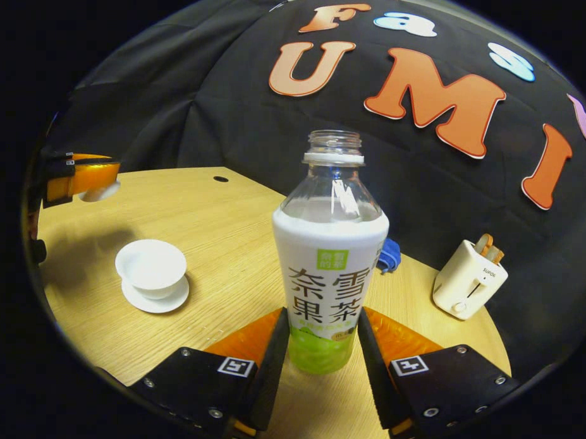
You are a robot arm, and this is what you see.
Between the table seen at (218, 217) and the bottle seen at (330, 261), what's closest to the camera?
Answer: The bottle.
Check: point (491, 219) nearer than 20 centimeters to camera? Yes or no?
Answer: No.
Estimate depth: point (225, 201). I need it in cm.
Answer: 52.0 centimeters.
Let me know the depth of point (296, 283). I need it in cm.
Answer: 8.7 centimeters.
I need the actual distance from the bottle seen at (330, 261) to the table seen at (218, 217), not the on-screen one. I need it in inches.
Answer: 15.9 inches.
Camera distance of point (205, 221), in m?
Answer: 0.405 meters.
